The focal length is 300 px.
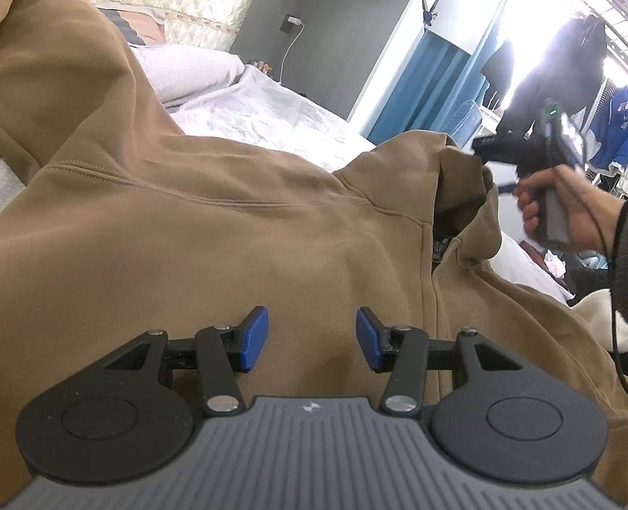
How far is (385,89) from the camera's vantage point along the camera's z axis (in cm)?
162.6

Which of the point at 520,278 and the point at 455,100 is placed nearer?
the point at 520,278

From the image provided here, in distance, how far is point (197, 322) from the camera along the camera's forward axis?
0.445ft

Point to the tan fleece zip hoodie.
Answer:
[240, 216]

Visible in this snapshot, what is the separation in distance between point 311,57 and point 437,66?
1.114 metres

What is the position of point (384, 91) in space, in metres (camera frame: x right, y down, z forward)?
(0.426, -0.985, 1.615)

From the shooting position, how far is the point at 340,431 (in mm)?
56

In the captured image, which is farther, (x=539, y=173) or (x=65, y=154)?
(x=539, y=173)

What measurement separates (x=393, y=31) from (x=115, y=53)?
136.5 cm

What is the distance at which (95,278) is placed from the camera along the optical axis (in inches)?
4.75

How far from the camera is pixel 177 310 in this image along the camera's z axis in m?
0.139

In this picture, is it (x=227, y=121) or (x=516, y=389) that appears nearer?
(x=516, y=389)

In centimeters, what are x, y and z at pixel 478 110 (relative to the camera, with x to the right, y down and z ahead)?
(85.2, -74.1, 127.3)

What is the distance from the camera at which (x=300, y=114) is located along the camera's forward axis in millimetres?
629

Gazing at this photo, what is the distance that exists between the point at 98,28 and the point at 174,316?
0.860 ft

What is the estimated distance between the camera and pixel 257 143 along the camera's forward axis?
0.448m

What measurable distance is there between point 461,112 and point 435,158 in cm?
120.2

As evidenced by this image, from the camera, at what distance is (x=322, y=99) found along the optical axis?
1322mm
